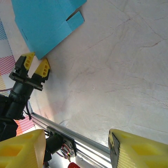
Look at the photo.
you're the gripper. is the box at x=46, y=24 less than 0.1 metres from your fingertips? no
